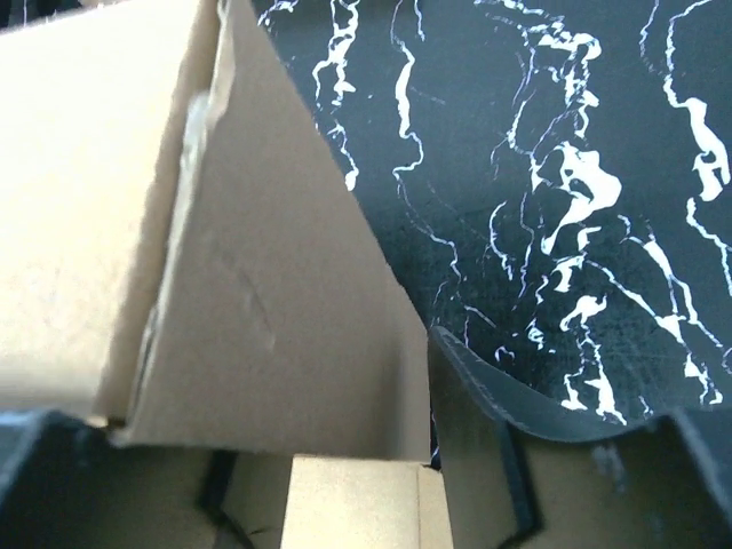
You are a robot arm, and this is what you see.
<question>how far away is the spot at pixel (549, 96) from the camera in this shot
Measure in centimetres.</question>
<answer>~23.2 cm</answer>
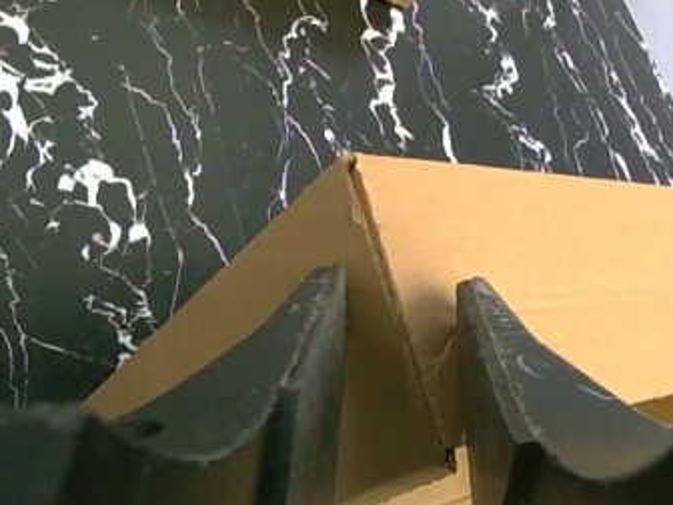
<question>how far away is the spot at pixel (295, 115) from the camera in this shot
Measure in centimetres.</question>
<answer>~41.3 cm</answer>
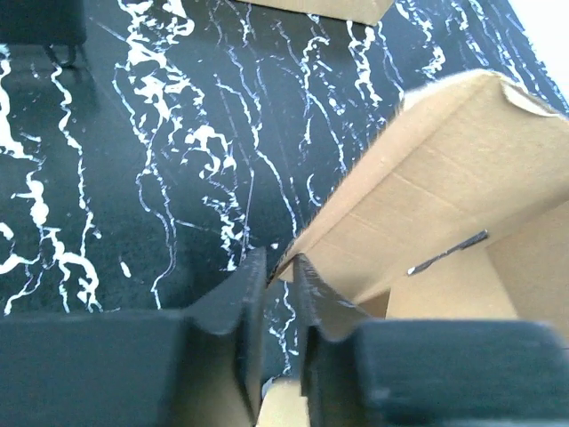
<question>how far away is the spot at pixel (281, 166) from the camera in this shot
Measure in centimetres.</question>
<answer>~28.6 cm</answer>
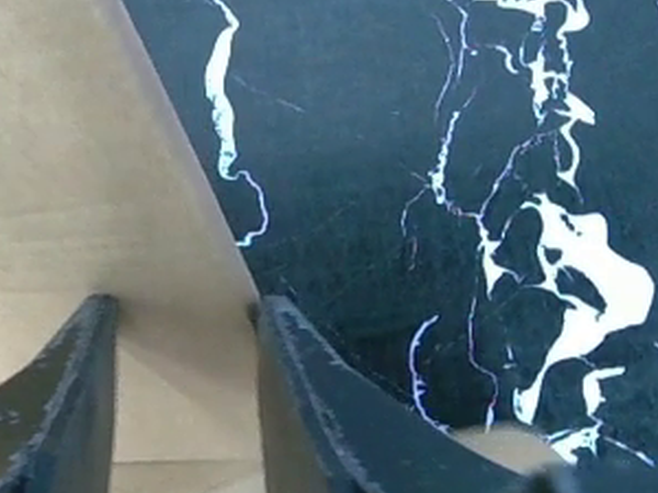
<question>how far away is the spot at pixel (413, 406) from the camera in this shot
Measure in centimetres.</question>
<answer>~22.3 cm</answer>
